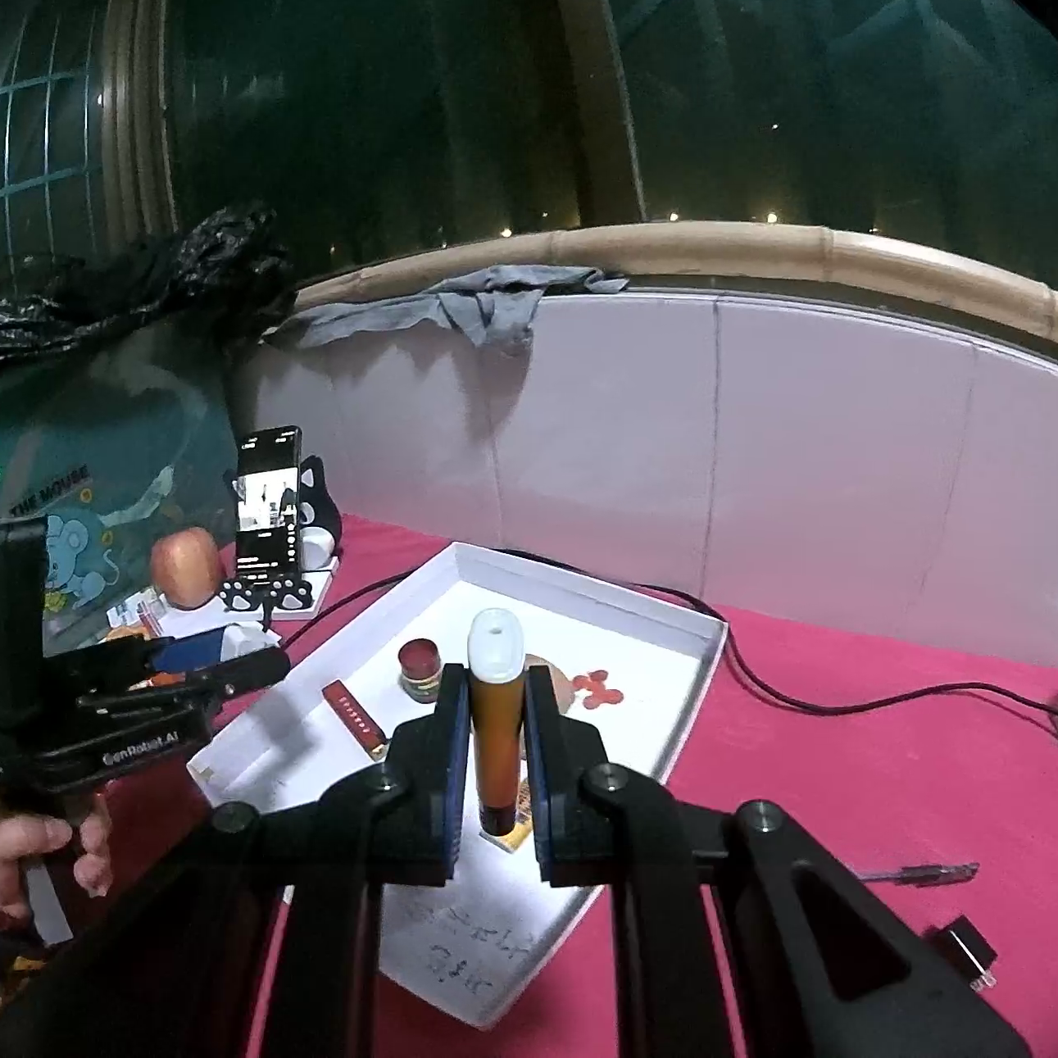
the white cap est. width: 13 millimeters
